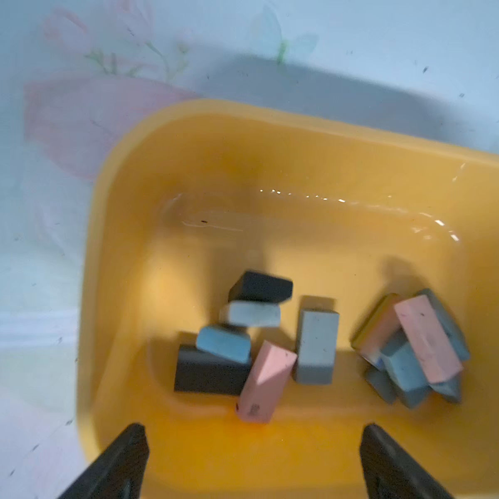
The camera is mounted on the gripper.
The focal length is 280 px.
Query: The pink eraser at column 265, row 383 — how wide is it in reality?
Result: 2.3 centimeters
